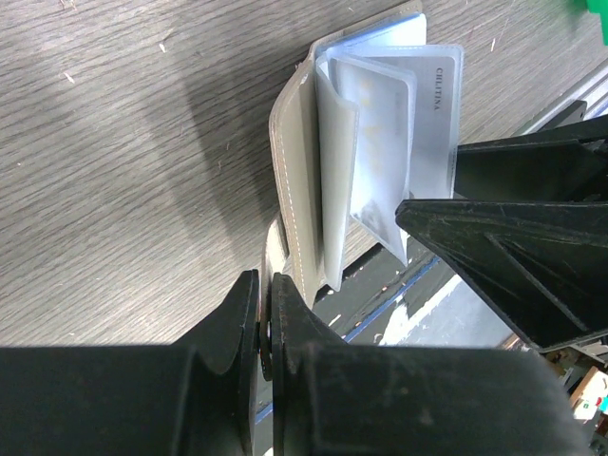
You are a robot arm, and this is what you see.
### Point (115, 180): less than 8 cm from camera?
No.

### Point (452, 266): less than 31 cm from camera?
Yes.

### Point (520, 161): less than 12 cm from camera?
No.

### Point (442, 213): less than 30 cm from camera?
Yes.

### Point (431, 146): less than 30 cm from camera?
Yes.

